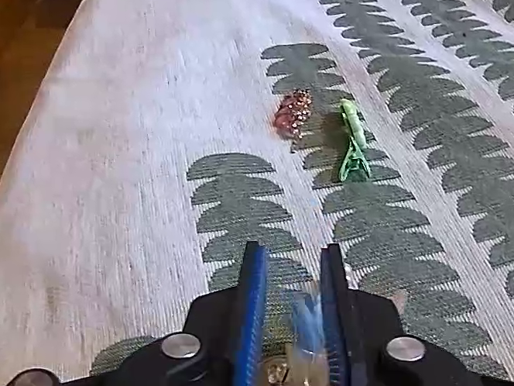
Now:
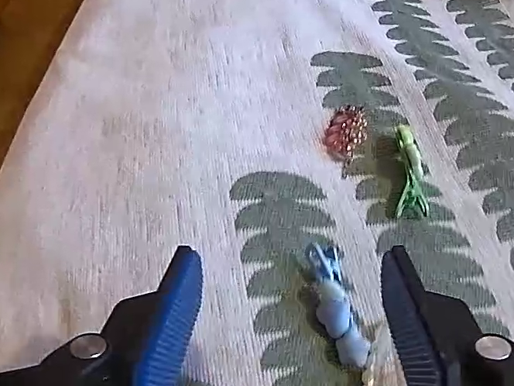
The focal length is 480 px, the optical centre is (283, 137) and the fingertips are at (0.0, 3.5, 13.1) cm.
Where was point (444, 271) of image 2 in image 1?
[389, 224]
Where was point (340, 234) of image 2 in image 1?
[288, 200]
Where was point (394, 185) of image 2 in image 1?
[339, 153]
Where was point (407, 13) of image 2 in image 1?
[354, 2]
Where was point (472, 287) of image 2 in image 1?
[418, 237]
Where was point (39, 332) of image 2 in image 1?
[27, 322]
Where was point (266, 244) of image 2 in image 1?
[219, 215]
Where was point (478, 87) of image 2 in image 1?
[421, 57]
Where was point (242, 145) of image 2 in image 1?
[198, 134]
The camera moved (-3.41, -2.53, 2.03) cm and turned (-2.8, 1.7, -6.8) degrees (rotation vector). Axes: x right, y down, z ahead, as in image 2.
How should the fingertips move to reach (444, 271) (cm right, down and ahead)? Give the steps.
In image 1: (389, 224)
Lens distortion: too large to triangulate
Depth: about 20.3 cm
Right of the camera: about 7.3 cm
Down from the camera: about 6.1 cm
Offset = (right, down, depth) - fingertips = (7.3, 6.1, 20.3) - (0.0, 3.5, 13.1) = (7.3, 2.6, 7.2) cm
Between the fingers? no
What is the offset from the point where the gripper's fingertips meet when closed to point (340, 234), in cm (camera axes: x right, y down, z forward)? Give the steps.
In image 1: (288, 200)
Lens distortion: small
With the camera's turn undone = (288, 200) rotated by (2.8, -1.7, 6.8) degrees = (268, 176)
Parallax in x = 268 - 340 = -72 px
Pixels from centre = 268 - 283 = -15 px
Depth = (focal length * move right - pixels from centre * move ahead) / parallax = (480 * (-3.41) - (-15) * 2.03) / (-72) = (-1636.8 - (-30.45)) / (-72) = -1606.35 / (-72) = 22.3 cm
Right of the camera = (x - centre x) * depth / focal length = (340 - 283) * 22.3 / 480 = 2.6 cm
Down from the camera = (y - centre y) * depth / focal length = (234 - 137) * 22.3 / 480 = 4.5 cm
Offset = (right, down, depth) - fingertips = (2.6, 4.5, 22.3) - (0.0, 3.5, 13.1) = (2.6, 1.0, 9.2) cm
Between the fingers? no
